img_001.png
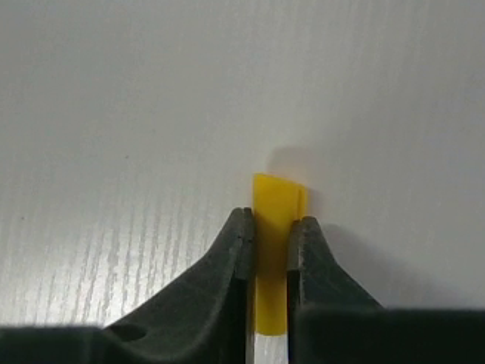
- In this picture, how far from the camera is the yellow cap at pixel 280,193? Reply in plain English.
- The yellow cap at pixel 280,193 lies at roughly 15.1 cm from the camera.
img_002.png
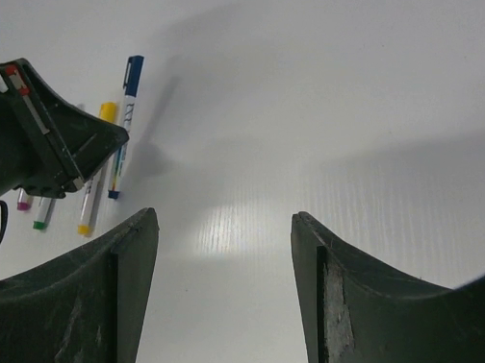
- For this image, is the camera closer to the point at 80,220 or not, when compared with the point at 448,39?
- no
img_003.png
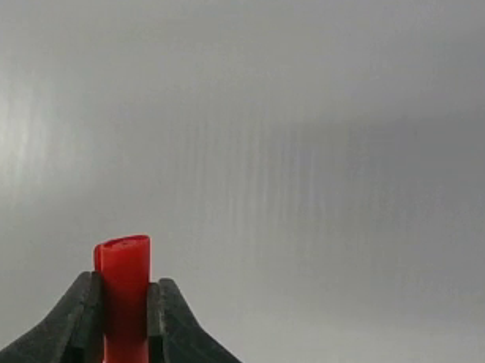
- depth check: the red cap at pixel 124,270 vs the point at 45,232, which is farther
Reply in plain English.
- Of the red cap at pixel 124,270 and the point at 45,232, the more remote from the camera is the point at 45,232.
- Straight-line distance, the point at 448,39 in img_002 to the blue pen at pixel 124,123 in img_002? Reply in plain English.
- The Euclidean distance from the point at 448,39 in img_002 to the blue pen at pixel 124,123 in img_002 measures 28.7 cm.
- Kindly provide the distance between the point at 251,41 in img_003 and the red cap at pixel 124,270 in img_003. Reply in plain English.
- The red cap at pixel 124,270 in img_003 lies at a distance from the point at 251,41 in img_003 of about 16.4 cm.
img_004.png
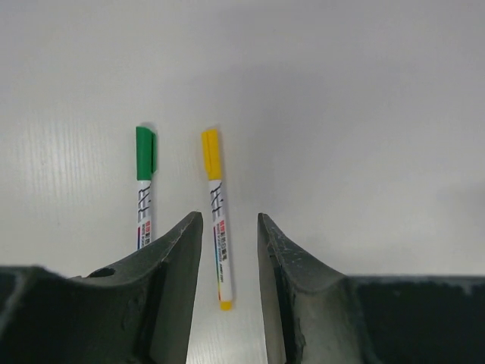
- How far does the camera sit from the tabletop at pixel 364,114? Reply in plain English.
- From where the picture was taken, the tabletop at pixel 364,114 is about 26.0 cm away.
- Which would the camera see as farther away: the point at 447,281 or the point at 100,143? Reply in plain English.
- Measured from the camera, the farther of the point at 447,281 and the point at 100,143 is the point at 100,143.
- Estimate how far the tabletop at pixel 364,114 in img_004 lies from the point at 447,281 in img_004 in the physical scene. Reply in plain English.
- The Euclidean distance from the point at 447,281 in img_004 to the tabletop at pixel 364,114 in img_004 measures 25.2 cm.
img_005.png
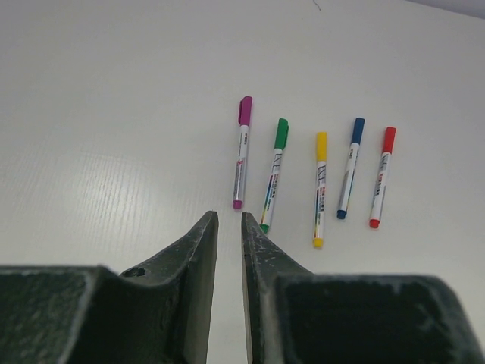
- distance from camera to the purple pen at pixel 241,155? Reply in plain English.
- Along the camera's viewing axis, the purple pen at pixel 241,155 is 33.1 cm out.
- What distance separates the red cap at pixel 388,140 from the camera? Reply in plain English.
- The z-distance from the camera to the red cap at pixel 388,140 is 37.6 cm.
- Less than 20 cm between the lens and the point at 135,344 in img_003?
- yes
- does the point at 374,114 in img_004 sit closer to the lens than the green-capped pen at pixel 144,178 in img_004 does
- no
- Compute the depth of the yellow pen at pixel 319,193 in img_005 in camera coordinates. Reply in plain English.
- The camera sees the yellow pen at pixel 319,193 in img_005 at a depth of 33.2 cm.
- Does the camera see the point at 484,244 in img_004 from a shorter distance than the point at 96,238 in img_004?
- no
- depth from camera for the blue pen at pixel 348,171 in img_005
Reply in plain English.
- The blue pen at pixel 348,171 in img_005 lies at roughly 35.0 cm from the camera.
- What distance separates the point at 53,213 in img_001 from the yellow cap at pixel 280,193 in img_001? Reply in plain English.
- The point at 53,213 in img_001 and the yellow cap at pixel 280,193 in img_001 are 6.5 cm apart.
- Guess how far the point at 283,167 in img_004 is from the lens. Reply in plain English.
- The photo places the point at 283,167 in img_004 at a depth of 24.7 cm.
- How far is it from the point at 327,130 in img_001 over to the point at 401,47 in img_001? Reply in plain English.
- The distance from the point at 327,130 in img_001 to the point at 401,47 in img_001 is 2.9 cm.
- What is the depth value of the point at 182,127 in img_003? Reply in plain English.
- The distance between the lens and the point at 182,127 in img_003 is 27.4 cm.
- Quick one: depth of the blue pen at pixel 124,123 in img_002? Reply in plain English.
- The distance between the camera and the blue pen at pixel 124,123 in img_002 comes out to 35.8 cm.
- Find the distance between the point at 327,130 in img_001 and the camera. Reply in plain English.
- From the lens, the point at 327,130 in img_001 is about 15.1 cm away.
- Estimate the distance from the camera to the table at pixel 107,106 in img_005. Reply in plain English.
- Seen from the camera, the table at pixel 107,106 in img_005 lies at a depth of 33.3 cm.
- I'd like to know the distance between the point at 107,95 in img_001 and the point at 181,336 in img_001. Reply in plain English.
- From the point at 107,95 in img_001 to the point at 181,336 in img_001 it is 9.9 cm.
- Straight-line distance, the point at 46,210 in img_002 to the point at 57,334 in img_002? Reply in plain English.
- distance from the point at 46,210 in img_002 to the point at 57,334 in img_002 is roughly 35.2 cm
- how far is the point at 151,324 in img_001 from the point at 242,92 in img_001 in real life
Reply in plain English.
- The distance separating the point at 242,92 in img_001 and the point at 151,324 in img_001 is roughly 8.5 cm.
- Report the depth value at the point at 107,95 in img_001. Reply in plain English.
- The distance between the camera and the point at 107,95 in img_001 comes out to 16.0 cm.
